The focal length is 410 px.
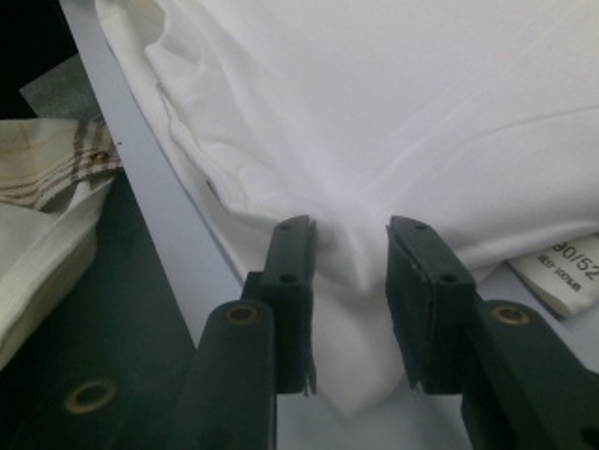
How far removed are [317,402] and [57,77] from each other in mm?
1786

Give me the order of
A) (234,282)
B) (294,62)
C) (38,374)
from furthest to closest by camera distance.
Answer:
(38,374), (294,62), (234,282)

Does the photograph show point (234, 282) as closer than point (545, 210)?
No

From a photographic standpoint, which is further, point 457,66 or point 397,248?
point 457,66

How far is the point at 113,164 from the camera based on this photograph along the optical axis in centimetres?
29.4

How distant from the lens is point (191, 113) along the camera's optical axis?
0.175 metres

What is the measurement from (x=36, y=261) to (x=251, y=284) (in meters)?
0.200

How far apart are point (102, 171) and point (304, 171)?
0.210m

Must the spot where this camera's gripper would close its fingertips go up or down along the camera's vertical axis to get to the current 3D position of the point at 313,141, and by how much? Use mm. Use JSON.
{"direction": "up", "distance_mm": 36}

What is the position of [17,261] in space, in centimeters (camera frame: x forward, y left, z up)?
(22.6, 15.3, -2.0)

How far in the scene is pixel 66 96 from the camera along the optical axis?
148.0 centimetres

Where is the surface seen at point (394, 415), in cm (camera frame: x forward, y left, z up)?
(10.8, -2.5, -5.1)

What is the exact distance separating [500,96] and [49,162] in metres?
0.332

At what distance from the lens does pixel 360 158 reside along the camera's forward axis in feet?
0.429

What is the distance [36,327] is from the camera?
0.712ft

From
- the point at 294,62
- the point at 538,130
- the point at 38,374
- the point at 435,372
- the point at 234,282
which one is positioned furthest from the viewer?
the point at 38,374

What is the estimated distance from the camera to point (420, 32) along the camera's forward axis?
16.0 cm

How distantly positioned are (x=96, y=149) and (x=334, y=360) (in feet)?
0.928

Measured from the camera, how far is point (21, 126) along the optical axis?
13.28 inches

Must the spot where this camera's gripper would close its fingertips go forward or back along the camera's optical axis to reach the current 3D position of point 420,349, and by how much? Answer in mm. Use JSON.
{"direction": "back", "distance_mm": 37}

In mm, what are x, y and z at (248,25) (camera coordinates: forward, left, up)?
(193, 24, 95)

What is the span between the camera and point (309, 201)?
0.410 ft

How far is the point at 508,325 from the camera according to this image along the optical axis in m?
0.064

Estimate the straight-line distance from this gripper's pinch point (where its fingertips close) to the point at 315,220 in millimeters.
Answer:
11

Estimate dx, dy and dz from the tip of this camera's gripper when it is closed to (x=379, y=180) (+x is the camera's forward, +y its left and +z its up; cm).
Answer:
(0.7, -1.1, 1.9)

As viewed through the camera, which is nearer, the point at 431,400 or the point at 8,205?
the point at 431,400

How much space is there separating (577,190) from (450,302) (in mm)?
60
